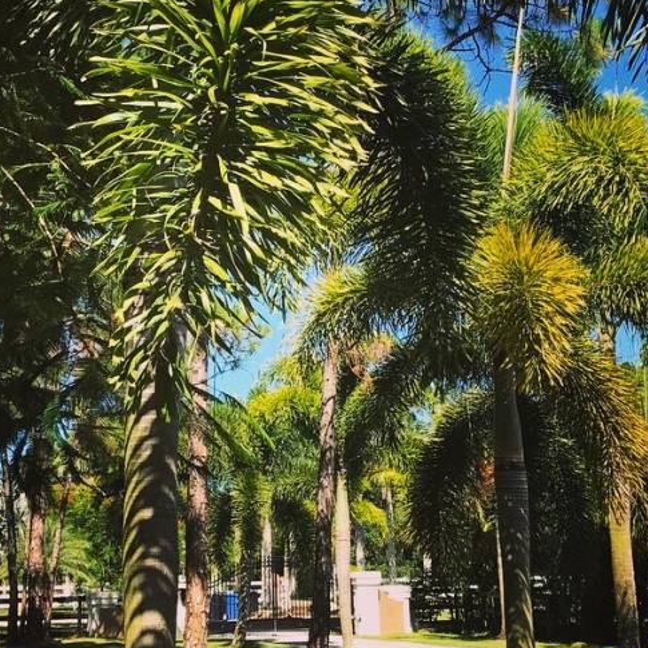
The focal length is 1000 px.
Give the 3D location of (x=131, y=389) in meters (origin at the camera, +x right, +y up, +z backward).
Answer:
(-0.71, -0.24, -3.65)

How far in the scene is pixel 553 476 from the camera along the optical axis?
15532 mm

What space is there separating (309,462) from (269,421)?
4.72 metres

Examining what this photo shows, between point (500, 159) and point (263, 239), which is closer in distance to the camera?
point (263, 239)

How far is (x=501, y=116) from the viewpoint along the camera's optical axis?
13377mm

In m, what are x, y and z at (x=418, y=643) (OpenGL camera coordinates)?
(2.74, -9.29, -30.14)

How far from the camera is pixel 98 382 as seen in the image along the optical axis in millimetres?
10408

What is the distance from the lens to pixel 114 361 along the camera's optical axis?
3.86 metres

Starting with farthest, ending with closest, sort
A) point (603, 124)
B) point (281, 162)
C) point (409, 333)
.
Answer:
point (603, 124)
point (409, 333)
point (281, 162)

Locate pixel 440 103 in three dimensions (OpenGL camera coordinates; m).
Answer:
(0.75, 1.43, -6.42)

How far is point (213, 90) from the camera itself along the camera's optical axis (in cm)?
314

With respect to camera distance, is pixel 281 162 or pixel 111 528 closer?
pixel 281 162

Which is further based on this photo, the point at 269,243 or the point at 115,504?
the point at 115,504

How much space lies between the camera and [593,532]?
56.7 ft

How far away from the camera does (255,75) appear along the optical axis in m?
3.23

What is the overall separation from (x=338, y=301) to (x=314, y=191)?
28.6 ft

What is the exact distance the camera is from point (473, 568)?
98.2 ft

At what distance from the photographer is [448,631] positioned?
35.6m

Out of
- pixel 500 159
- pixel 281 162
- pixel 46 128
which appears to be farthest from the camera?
pixel 500 159

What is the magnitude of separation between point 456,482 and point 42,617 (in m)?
17.0

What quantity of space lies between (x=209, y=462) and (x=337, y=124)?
19899 mm

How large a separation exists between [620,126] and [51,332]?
6992 millimetres

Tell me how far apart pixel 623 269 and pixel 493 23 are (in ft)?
21.5
